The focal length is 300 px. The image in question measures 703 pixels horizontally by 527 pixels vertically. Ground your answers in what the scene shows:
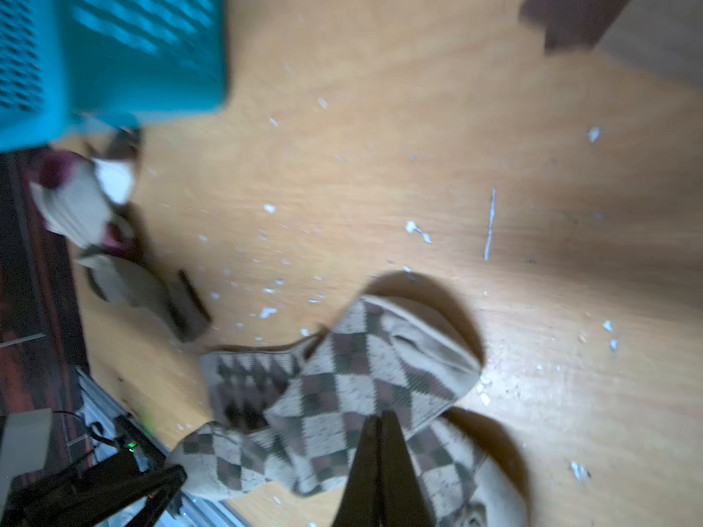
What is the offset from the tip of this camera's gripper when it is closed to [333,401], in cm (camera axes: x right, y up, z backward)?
(-1.8, -3.7, -10.7)

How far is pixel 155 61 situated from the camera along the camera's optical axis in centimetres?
18.1

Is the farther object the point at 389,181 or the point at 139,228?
the point at 139,228

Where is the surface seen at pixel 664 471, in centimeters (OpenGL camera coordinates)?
(12.4, -7.7, -10.8)

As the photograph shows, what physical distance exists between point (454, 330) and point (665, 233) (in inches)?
3.46

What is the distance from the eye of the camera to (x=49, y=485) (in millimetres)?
232

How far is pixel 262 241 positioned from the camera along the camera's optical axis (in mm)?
231

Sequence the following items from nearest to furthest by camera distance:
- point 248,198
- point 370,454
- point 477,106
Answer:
point 370,454 → point 477,106 → point 248,198

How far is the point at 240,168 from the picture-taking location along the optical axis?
0.764ft

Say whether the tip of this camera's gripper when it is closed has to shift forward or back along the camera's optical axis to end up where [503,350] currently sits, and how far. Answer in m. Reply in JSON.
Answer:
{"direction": "forward", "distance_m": 0.043}

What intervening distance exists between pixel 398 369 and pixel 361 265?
62mm

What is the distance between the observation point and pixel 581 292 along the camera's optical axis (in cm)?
11.6

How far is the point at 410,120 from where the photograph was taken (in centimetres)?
14.8

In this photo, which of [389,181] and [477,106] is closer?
[477,106]

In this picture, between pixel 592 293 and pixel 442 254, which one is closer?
pixel 592 293

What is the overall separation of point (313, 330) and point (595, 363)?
0.161 metres

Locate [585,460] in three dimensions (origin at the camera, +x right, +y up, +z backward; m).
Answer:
(0.104, -0.082, -0.124)

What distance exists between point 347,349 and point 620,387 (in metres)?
0.136

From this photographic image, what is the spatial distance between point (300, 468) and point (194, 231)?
0.696 feet

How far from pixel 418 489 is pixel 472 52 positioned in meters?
0.152

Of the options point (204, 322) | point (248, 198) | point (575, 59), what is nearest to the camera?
point (575, 59)

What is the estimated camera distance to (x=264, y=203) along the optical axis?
0.223m

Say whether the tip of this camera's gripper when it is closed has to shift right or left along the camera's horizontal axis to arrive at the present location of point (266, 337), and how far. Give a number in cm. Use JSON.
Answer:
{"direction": "left", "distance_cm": 7.5}

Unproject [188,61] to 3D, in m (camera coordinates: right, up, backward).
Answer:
(-0.105, 0.122, -0.198)

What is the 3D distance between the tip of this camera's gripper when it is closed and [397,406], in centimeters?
8.5

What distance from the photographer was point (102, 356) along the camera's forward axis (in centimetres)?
53.3

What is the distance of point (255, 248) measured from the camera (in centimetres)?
23.7
